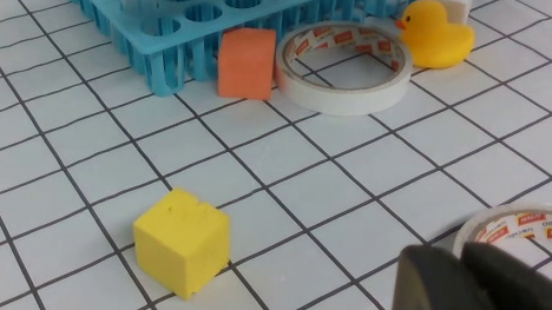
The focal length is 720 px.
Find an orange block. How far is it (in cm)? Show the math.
Pixel: (245, 64)
Endpoints: (245, 98), (247, 28)
Apparent size = sqrt((247 - 245)^2 + (98 - 28)^2) = 70 px
Physical size ≈ 4.8 cm
Depth = focal length * physical size / apparent size = 720 * 4.8 / 70 = 49.4 cm
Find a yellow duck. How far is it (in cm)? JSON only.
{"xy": [434, 35], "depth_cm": 50.4}
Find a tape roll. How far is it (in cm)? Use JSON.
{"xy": [342, 66], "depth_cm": 52.3}
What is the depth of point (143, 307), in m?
0.357
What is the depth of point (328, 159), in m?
0.441
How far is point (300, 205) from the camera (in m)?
0.410
